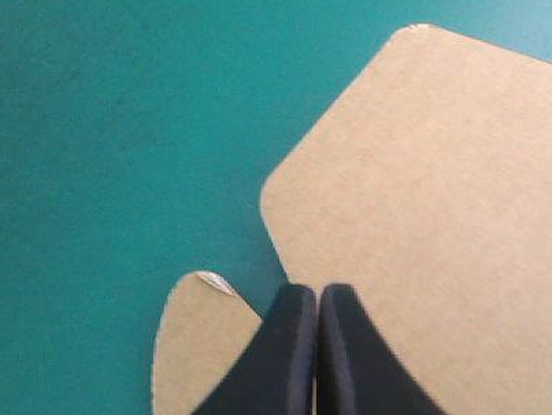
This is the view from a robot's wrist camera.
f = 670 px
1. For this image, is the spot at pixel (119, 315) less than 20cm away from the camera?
No
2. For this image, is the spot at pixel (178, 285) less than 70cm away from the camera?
Yes
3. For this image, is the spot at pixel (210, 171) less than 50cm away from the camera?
Yes
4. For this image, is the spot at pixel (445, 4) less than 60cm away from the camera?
Yes
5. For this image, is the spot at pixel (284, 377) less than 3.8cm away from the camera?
No
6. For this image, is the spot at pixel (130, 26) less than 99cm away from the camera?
Yes
